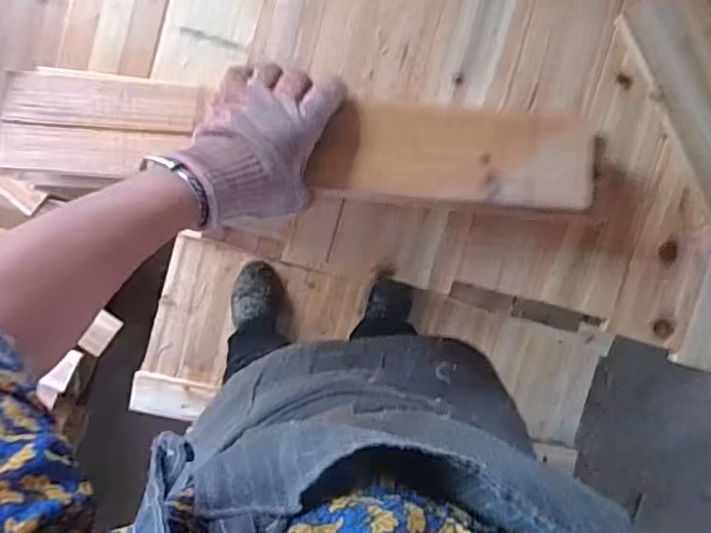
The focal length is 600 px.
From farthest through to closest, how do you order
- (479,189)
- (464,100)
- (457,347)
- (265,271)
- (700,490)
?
(700,490) → (265,271) → (457,347) → (464,100) → (479,189)

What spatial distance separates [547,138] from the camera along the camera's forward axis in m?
0.513

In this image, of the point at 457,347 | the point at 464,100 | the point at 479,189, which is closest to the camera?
the point at 479,189

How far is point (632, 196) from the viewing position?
58.2 cm

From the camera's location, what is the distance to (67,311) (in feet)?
1.230

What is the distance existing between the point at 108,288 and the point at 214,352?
102.3 cm

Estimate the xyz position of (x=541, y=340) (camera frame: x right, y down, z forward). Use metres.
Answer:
(0.430, 0.172, 1.367)

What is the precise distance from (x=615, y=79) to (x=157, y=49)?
0.433 metres

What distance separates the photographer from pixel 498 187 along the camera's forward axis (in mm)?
515

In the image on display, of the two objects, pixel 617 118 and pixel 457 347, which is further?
pixel 457 347

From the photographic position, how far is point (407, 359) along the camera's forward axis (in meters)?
0.743

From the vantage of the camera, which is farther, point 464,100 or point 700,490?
point 700,490

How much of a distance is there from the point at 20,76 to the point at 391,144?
1.030 ft

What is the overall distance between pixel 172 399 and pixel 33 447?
1.174 m

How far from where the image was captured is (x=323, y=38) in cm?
57.0

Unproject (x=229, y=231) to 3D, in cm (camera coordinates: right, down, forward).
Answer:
(-12.6, -3.6, 62.2)

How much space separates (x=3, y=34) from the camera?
0.567 m

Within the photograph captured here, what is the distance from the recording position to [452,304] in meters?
1.369

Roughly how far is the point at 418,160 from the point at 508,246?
0.457 feet

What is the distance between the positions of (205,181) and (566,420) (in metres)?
1.193

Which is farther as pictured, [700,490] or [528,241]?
[700,490]

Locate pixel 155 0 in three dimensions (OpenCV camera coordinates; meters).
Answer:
(-0.181, -0.243, 0.568)

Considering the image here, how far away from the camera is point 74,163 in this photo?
52.8 centimetres
